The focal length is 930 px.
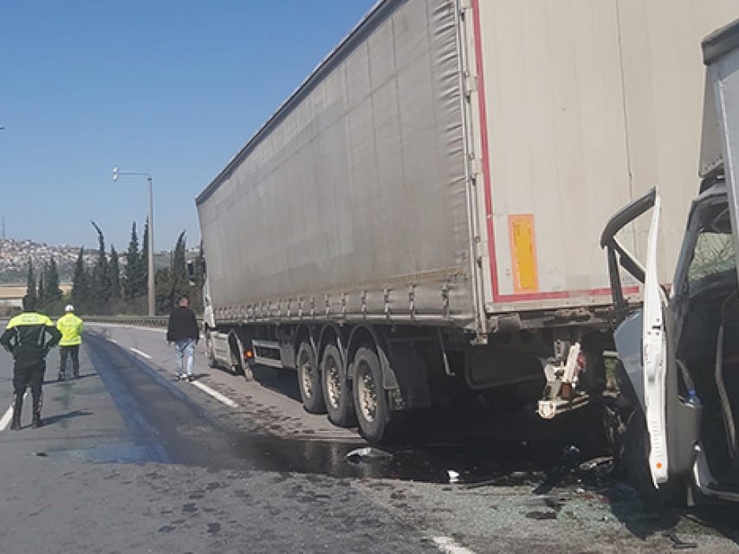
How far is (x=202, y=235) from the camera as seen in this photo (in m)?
19.0

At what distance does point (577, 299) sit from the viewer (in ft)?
22.8

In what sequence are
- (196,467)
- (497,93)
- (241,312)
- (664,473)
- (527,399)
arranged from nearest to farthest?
(664,473)
(497,93)
(196,467)
(527,399)
(241,312)

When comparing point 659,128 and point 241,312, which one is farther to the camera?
point 241,312

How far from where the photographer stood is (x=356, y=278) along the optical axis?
9479mm

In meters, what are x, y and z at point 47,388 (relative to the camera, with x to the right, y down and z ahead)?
(-6.13, 2.12, 17.41)

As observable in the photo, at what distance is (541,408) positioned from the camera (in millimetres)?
6649

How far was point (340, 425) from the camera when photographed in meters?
10.8

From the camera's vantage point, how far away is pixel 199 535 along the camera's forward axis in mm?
6111

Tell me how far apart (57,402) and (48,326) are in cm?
337

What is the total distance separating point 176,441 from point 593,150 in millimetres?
5698

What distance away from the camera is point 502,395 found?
10.8 metres

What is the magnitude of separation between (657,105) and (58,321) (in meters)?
16.5

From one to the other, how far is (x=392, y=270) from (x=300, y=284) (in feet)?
10.7

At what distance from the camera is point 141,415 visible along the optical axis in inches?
496

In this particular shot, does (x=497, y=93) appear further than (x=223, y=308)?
No

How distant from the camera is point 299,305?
11669 mm

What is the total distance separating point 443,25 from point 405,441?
14.5 feet

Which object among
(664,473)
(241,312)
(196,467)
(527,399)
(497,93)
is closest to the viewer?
(664,473)

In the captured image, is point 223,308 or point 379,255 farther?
point 223,308

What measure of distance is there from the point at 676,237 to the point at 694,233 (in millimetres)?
1992

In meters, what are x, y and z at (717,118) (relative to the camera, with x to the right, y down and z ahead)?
(1.77, -0.81, 4.78)

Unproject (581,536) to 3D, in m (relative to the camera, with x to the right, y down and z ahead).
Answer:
(1.31, 1.61, 5.81)
